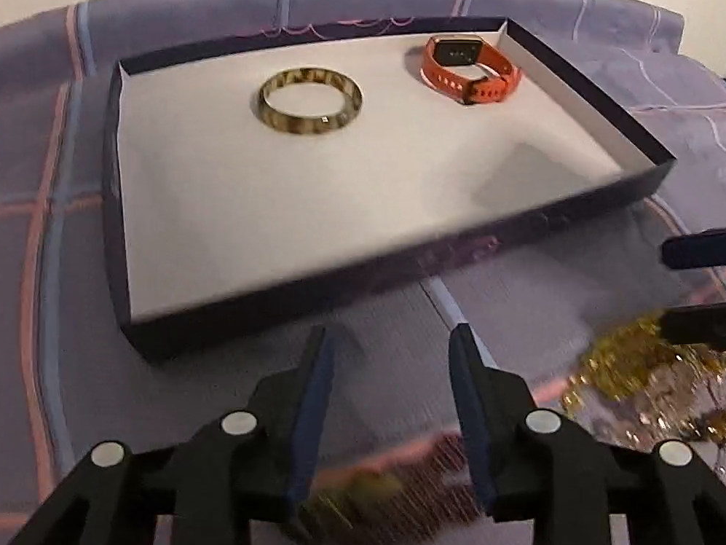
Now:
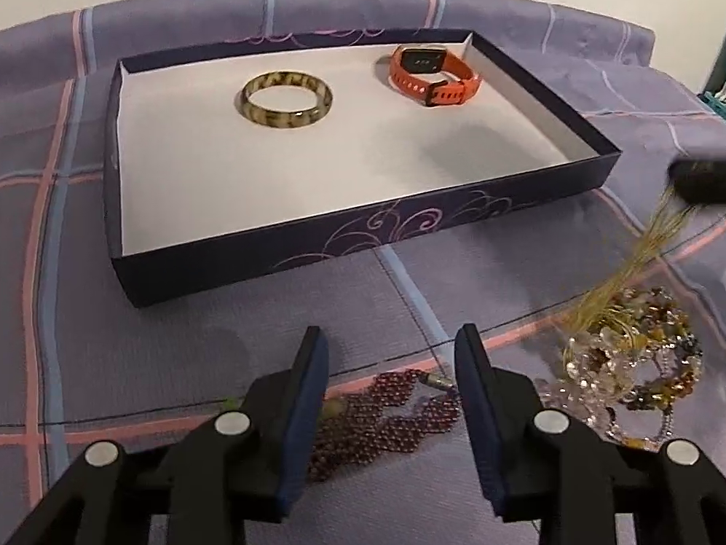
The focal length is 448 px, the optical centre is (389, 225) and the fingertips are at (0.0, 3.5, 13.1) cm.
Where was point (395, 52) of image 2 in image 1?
[427, 43]
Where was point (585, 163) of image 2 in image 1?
[643, 175]
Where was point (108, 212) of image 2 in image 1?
[110, 247]
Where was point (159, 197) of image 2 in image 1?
[169, 226]
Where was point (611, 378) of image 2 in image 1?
[670, 413]
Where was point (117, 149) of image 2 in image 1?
[118, 171]
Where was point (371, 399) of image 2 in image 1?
[429, 467]
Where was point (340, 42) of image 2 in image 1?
[366, 33]
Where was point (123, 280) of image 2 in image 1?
[133, 339]
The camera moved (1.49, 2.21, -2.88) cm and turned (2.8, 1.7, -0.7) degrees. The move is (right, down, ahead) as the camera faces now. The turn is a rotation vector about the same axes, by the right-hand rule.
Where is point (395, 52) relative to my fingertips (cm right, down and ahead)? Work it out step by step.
In image 1: (427, 43)
Lens distortion: too large to triangulate
Depth ~ 33.3 cm
Right of the camera ~ 0.4 cm
Down from the camera ~ -13.6 cm
From the fingertips = (right, down, depth) - fingertips = (0.4, -13.6, 33.3) - (0.0, 3.5, 13.1) = (0.4, -17.1, 20.2) cm
Would the fingertips close on that exact spot? no
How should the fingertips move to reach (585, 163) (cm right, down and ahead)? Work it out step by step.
In image 1: (643, 175)
Lens distortion: too large to triangulate
Depth ~ 25.6 cm
Right of the camera ~ 12.0 cm
Down from the camera ~ -3.8 cm
From the fingertips = (right, down, depth) - fingertips = (12.0, -3.8, 25.6) - (0.0, 3.5, 13.1) = (12.0, -7.3, 12.5) cm
Would the fingertips close on that exact spot? no
